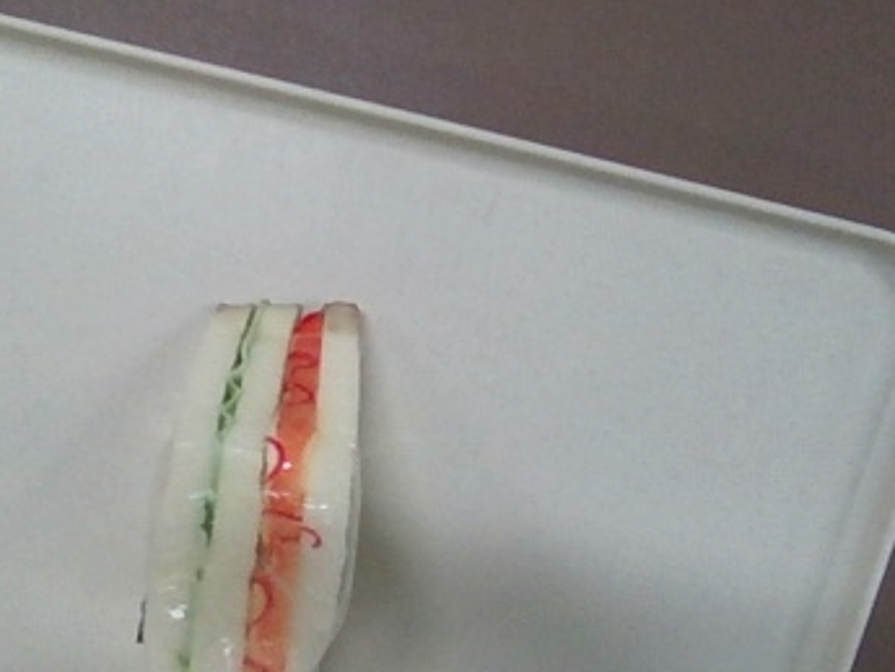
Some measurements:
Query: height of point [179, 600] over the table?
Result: It's 8 cm up.
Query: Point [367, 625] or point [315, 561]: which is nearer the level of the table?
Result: Point [367, 625] is lower.
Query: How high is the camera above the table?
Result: The camera is at 32 cm.
